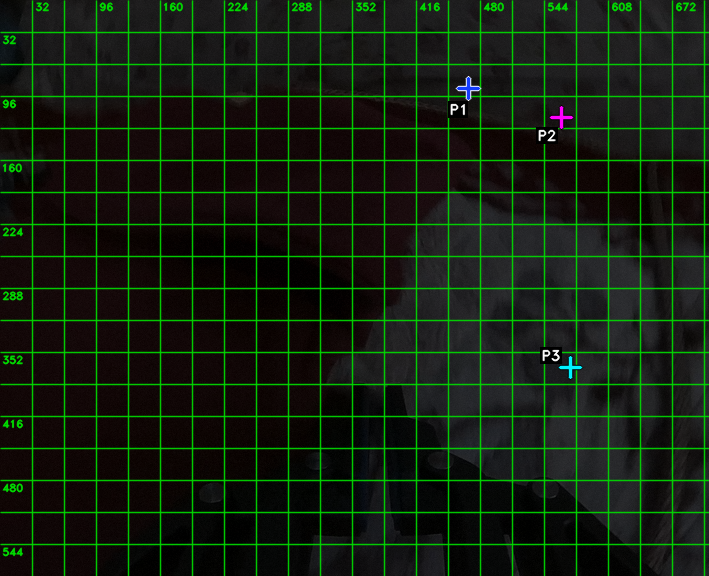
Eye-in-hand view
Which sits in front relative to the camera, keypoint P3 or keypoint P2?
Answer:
Keypoint P3.
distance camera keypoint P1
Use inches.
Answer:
10.1 inches.
